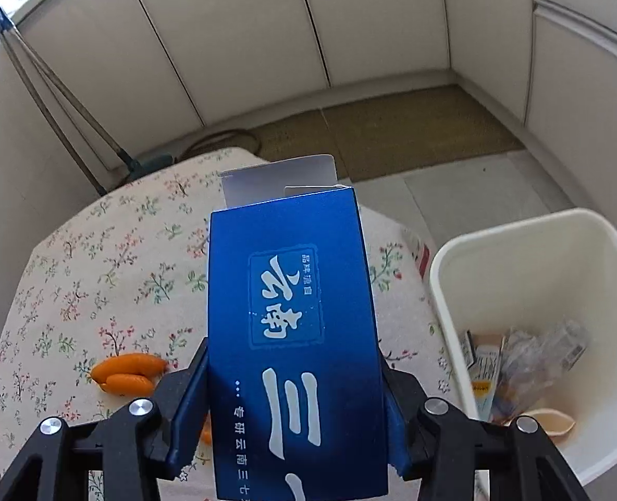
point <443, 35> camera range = 29.4 inches
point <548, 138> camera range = 20.2 inches
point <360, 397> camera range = 3.4 inches
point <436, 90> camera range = 35.4 inches
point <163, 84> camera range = 30.4 inches
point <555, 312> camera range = 12.3 inches
